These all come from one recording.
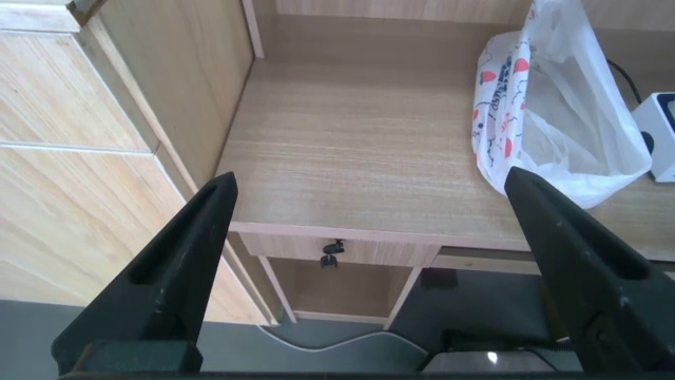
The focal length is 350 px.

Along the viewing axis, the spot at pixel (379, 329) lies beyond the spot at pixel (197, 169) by 62.3 centimeters.
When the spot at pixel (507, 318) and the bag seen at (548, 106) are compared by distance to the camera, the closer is the bag seen at (548, 106).
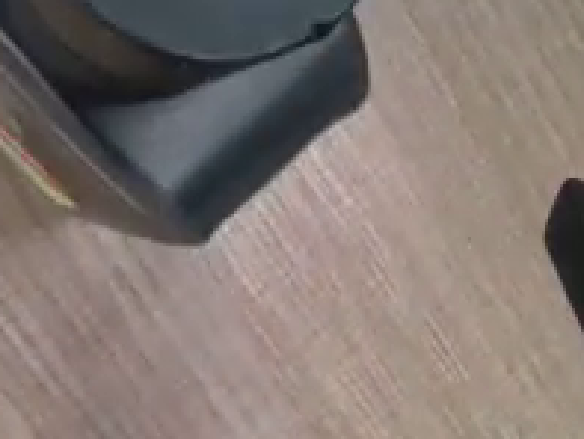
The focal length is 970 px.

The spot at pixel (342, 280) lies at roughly 22.7 centimeters from the camera.
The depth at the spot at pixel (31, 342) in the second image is 20.2 centimeters.
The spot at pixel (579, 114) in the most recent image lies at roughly 24.5 centimeters from the camera.
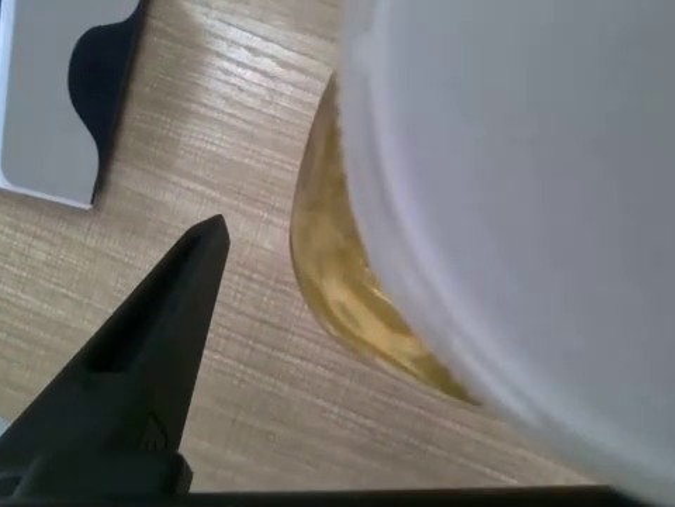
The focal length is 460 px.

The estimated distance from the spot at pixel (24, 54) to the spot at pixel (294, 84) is 9.2 centimeters.
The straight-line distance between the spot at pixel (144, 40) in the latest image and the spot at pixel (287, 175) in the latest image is 8.7 centimeters.
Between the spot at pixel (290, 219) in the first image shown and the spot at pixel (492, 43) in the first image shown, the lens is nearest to the spot at pixel (290, 219) in the first image shown.
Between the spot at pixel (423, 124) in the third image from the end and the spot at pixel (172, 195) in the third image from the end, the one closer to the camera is the spot at pixel (172, 195) in the third image from the end.
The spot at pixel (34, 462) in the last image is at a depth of 6.3 centimeters.
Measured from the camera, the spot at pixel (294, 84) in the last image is 19.4 centimeters away.
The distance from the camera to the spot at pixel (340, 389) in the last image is 19.3 centimeters.
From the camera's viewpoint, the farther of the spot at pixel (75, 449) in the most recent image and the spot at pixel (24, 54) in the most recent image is the spot at pixel (24, 54) in the most recent image.
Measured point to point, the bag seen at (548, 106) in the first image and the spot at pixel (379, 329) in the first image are 77.0 centimeters apart.
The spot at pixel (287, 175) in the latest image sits 19.5 centimeters from the camera.
